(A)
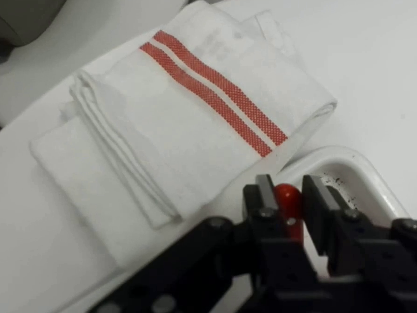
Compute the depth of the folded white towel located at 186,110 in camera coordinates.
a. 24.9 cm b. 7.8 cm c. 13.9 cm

a.

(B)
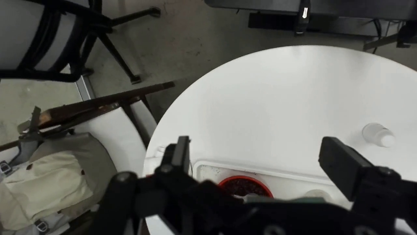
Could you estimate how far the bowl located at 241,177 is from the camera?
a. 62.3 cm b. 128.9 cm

a.

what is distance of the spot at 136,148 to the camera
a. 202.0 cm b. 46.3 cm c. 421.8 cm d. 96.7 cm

d.

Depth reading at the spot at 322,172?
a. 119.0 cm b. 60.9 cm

b.

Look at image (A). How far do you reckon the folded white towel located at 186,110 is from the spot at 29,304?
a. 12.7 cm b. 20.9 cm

b.

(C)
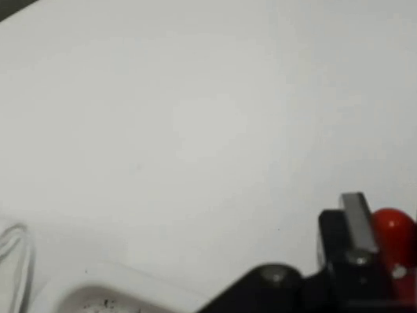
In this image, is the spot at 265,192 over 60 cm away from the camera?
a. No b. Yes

a.

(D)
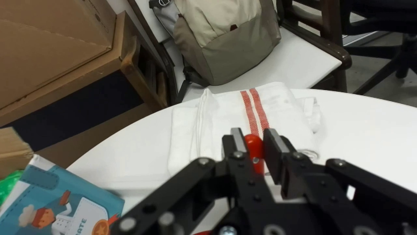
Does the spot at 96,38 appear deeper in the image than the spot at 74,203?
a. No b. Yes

b.

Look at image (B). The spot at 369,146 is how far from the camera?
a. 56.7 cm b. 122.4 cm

a.

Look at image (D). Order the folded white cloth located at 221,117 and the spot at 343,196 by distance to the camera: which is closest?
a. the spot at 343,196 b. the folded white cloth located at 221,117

a.

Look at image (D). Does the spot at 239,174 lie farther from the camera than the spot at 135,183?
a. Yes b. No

b.

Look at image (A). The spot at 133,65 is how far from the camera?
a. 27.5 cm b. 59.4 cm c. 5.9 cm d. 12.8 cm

a.

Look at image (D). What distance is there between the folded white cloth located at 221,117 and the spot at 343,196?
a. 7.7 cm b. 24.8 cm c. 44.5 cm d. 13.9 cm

b.

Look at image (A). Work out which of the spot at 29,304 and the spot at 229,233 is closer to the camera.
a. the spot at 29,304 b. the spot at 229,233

b.

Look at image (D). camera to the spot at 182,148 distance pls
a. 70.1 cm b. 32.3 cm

b.

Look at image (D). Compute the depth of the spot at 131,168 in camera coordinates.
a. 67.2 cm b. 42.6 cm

b.

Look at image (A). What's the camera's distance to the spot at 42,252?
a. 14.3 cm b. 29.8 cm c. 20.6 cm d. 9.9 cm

b.

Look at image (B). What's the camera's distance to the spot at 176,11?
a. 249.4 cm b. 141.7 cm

b.

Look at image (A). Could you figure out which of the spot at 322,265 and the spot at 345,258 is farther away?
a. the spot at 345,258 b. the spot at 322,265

b.

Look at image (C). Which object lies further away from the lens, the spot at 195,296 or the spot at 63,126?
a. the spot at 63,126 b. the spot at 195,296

a.

